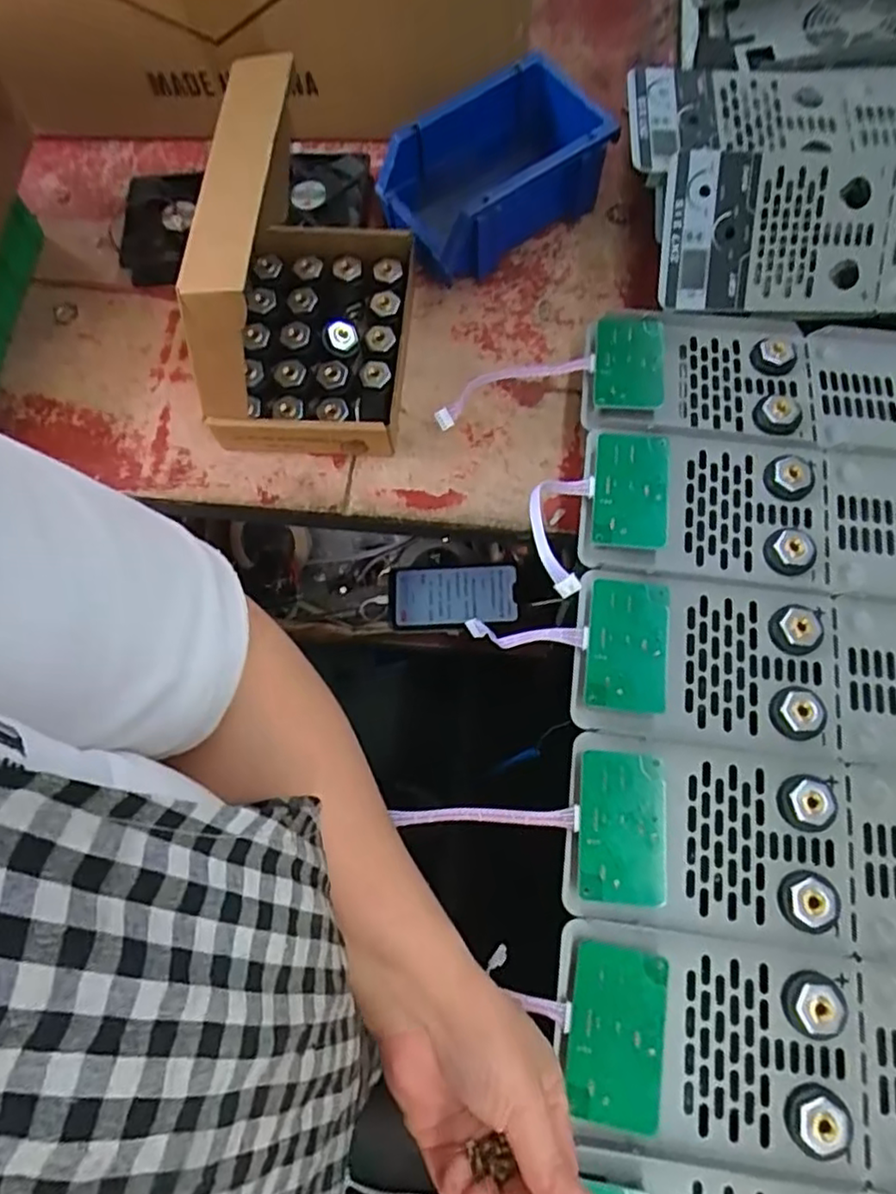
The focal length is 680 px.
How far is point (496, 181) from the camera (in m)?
0.477
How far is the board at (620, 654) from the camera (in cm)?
39.8
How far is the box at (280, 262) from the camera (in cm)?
44.0
